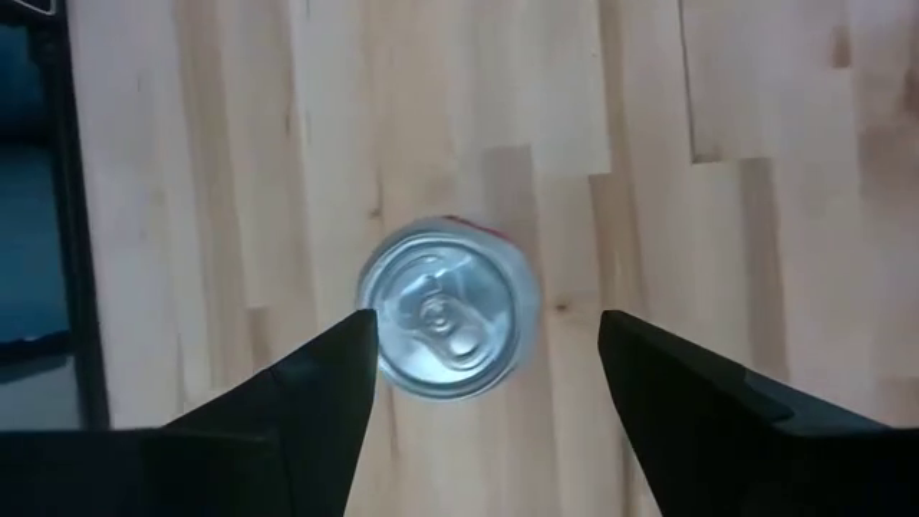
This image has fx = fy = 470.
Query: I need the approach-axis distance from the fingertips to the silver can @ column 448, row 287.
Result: 4.0 centimeters
